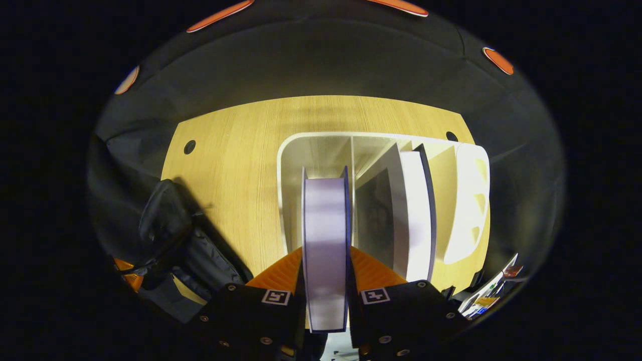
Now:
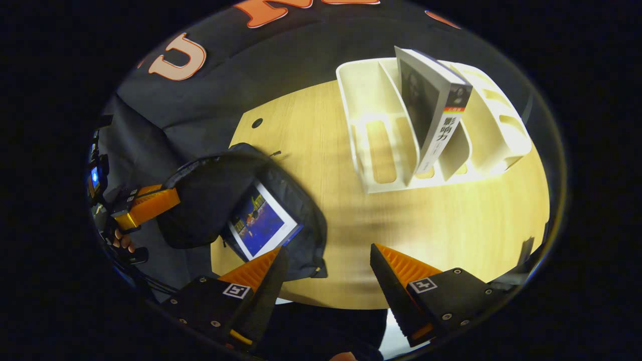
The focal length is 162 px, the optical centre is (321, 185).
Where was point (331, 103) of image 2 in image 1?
[274, 137]
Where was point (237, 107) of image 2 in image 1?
[170, 119]
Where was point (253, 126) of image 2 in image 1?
[185, 150]
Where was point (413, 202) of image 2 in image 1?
hidden
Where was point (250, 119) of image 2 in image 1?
[182, 138]
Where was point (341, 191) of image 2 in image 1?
[274, 255]
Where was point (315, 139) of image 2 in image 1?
[247, 190]
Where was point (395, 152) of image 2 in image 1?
hidden
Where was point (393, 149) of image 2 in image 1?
hidden
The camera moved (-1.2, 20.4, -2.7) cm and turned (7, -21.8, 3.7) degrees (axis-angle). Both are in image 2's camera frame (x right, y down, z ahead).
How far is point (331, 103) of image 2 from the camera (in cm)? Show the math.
Same point in image 1: (274, 137)
Lens distortion: too large to triangulate
Depth by eye: about 44.5 cm
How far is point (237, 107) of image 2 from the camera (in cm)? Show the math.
Same point in image 1: (170, 119)
Lens distortion: too large to triangulate
Depth by eye: about 54.9 cm
